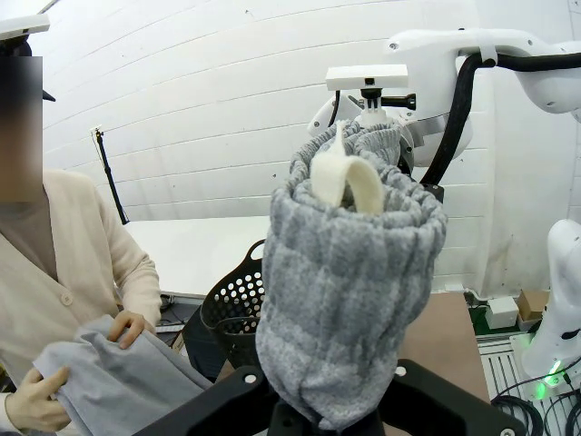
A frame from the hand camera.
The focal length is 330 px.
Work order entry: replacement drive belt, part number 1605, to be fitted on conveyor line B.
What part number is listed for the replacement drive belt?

Part number 1605

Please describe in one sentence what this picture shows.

A gripper holds a bunched grey textured fabric item with a cream loop in front of a white robotic arm, while a person at the left handles a piece of grey cloth near a black basket.

Estimate the distance between the camera and pixel (294, 133). (in meters)

1.71m.

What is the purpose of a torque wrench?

A torque wrench is used to tighten a fastener to a specified torque.

Find the depth of the cream cardigan at pixel (73, 263). (in meters)

0.47m.

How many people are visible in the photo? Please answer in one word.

One

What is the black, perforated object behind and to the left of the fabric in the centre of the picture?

A black plastic basket

